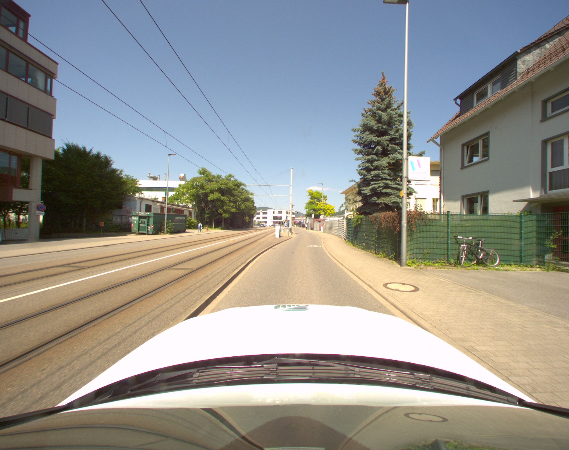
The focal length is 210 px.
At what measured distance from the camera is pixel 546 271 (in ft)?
21.9

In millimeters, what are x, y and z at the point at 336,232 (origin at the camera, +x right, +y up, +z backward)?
(6317, -1099, -27826)

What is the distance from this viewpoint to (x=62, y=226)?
2431cm

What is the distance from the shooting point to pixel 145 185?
5136cm

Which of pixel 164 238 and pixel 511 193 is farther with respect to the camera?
pixel 164 238

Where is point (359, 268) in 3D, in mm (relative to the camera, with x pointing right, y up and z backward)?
(2310, -1448, -6974)

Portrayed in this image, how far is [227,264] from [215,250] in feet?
12.4

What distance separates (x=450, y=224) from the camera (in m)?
7.61

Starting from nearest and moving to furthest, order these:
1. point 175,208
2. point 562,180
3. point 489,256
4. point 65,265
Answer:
point 65,265
point 489,256
point 562,180
point 175,208

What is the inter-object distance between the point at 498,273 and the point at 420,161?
405cm

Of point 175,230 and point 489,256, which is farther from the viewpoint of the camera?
point 175,230

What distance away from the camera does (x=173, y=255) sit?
8753 mm

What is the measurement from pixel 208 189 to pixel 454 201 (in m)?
38.7

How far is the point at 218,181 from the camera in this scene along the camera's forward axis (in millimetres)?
43636

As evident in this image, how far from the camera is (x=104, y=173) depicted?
22921 millimetres

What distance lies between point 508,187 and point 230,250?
13.7 meters

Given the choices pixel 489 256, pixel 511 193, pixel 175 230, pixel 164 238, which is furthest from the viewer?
pixel 175 230

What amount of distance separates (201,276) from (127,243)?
13234mm

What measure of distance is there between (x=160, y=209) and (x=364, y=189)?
101ft

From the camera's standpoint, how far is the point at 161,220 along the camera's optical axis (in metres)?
24.3

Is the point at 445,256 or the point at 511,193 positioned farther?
the point at 511,193

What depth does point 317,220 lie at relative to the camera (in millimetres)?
59367

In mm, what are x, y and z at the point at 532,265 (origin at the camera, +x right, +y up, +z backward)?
(8561, -1461, -7476)
